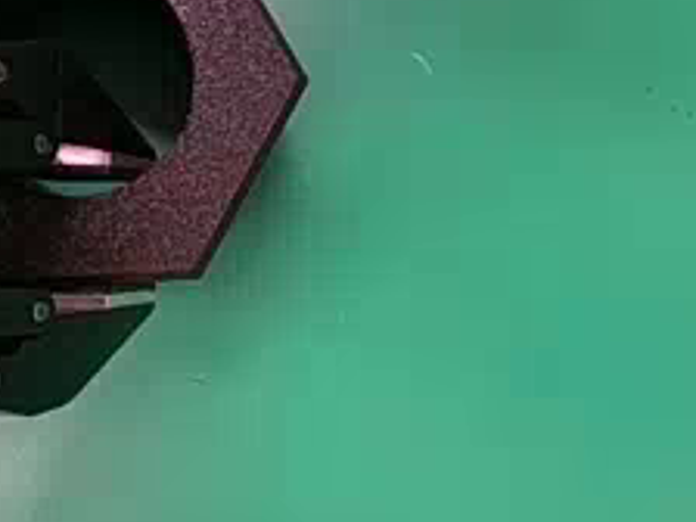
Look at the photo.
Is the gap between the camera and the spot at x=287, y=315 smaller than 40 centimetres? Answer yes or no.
Yes
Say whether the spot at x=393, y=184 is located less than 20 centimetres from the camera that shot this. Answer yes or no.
No
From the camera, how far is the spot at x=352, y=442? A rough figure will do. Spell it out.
Twenty-seven centimetres
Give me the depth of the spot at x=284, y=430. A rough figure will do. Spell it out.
Twenty-six centimetres
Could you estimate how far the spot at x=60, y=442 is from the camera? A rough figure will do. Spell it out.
Twenty-six centimetres
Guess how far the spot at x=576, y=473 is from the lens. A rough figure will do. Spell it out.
Twenty-eight centimetres
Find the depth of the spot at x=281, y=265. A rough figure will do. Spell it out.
Twenty-six centimetres
